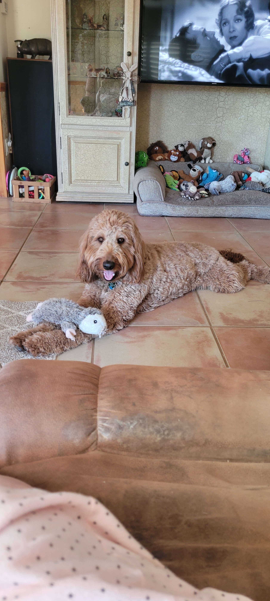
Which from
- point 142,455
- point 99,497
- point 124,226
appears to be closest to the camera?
point 99,497

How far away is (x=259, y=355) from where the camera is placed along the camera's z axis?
2.06 m

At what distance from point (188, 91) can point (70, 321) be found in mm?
3596

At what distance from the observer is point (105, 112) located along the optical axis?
4086 mm

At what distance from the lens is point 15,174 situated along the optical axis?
429cm

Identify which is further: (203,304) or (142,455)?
(203,304)

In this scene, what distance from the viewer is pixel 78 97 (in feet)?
13.3

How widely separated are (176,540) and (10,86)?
435cm

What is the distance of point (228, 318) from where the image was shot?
2.41 m

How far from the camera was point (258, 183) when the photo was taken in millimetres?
4585

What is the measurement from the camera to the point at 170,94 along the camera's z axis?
15.3 ft

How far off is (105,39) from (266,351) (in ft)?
10.7

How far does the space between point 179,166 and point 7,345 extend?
336cm

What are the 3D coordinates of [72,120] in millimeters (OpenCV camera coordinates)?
(-576, -1645, 4020)

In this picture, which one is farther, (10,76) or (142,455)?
(10,76)

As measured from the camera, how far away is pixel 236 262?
284 cm

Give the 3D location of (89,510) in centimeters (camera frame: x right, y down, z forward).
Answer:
(-7, 32, 68)

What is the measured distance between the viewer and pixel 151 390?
101 cm

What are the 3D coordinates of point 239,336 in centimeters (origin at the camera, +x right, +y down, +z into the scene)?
(53, 18, 224)

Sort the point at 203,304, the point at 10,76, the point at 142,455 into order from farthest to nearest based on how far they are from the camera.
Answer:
the point at 10,76 > the point at 203,304 > the point at 142,455

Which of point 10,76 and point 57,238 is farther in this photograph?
point 10,76

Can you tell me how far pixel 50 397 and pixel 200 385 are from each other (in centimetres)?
35

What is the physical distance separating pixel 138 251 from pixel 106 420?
4.17ft
